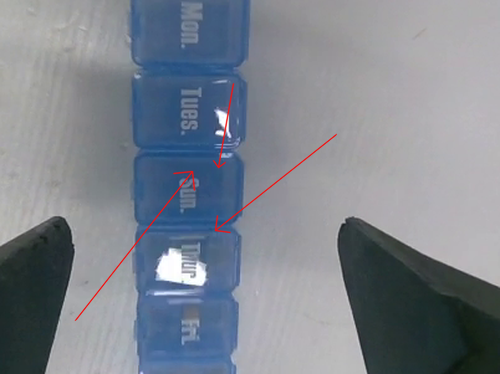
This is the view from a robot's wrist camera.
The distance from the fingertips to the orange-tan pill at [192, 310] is 5 cm.
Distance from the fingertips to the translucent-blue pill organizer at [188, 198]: 3 cm.
